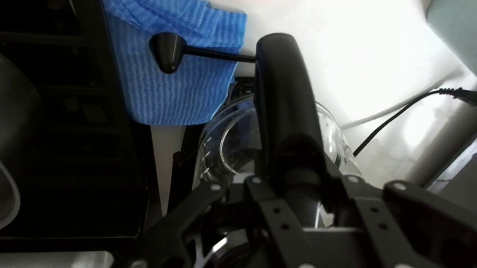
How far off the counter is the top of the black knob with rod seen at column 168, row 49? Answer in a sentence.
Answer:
It reaches 0.044 m.
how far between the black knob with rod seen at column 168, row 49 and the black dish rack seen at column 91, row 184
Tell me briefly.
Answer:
About 0.219 m apart.
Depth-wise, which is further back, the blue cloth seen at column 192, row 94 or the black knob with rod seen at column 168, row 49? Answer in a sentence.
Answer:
The farther one is the blue cloth.
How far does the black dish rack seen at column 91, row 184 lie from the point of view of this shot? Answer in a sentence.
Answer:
It's about 0.353 m away.
